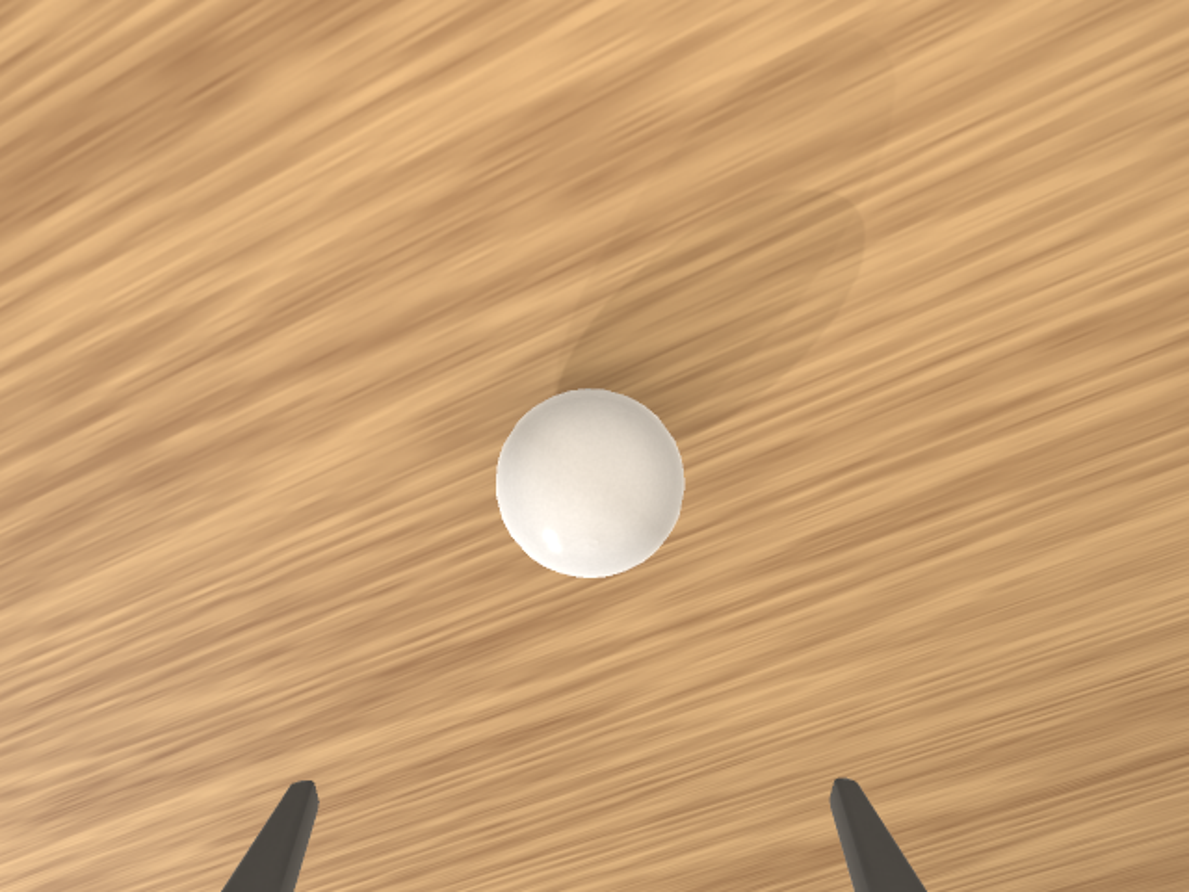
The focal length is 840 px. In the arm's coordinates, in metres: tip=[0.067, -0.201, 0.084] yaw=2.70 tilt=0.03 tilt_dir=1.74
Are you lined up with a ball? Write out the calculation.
Ball: pixel (589, 484)
Going straight down, the gripper lands at: (571, 566)
Gap right in the image: about 0.004 m
Gap up in the image: about 0.018 m
Image right, in the arm's axes = (cos(yaw), sin(yaw)) = (cos(2.70), sin(2.70)) = (-0.904, 0.427)
Image up, in the arm's axes = (-sin(yaw), cos(yaw)) = (-0.427, -0.904)
Move = gap right * image right + gap up * image up = 0.004 * (-0.904, 0.427) + 0.018 * (-0.427, -0.904) = (-0.011, -0.015) m
Goal = tip + move = (0.067, -0.201) + (-0.011, -0.015) = (0.056, -0.216) m
Length of the move = sqrt((-0.011)^2 + (-0.015)^2) = 0.019 m
Lined up (within 0.02 m)? 0.019 < 0.02, so yes
